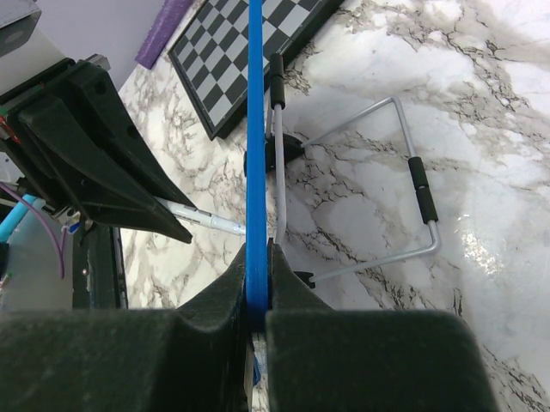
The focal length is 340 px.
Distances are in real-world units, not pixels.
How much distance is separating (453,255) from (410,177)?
7.1cm

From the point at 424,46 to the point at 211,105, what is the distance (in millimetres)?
279

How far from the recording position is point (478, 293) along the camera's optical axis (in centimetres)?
21.6

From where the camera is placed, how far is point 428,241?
0.807 feet

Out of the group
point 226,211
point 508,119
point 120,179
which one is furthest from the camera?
point 226,211

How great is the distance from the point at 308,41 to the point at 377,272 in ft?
0.965

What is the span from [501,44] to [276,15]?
0.922 feet

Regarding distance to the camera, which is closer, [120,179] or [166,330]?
[166,330]

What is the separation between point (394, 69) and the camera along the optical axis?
314mm

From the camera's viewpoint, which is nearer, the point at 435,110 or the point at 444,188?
the point at 444,188

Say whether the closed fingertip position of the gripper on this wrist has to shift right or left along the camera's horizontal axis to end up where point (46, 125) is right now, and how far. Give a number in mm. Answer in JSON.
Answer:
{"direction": "left", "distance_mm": 120}

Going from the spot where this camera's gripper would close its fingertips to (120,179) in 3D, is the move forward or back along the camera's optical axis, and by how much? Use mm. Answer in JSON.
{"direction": "forward", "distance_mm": 66}

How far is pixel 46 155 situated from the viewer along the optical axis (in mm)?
199

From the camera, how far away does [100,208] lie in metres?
0.248

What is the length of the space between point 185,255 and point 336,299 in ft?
0.748

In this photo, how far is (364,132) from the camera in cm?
31.3

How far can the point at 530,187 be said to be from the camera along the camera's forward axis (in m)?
0.216

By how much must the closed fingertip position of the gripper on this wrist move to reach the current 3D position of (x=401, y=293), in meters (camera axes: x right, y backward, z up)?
(0.097, -0.097, -0.043)

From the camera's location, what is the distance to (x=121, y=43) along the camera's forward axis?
0.783m

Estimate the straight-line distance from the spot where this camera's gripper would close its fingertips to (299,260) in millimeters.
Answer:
168

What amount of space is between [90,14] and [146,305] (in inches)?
25.96

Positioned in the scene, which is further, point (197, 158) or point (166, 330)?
point (197, 158)

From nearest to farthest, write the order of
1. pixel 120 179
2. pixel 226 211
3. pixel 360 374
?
pixel 360 374 → pixel 120 179 → pixel 226 211

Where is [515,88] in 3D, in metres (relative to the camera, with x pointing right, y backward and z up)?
(0.172, -0.242, 0.086)

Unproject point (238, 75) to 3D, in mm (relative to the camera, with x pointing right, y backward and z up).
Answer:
(-52, -450, 178)

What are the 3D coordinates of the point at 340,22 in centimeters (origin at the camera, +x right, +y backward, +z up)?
(7.3, -38.5, 21.3)

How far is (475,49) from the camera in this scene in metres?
0.271
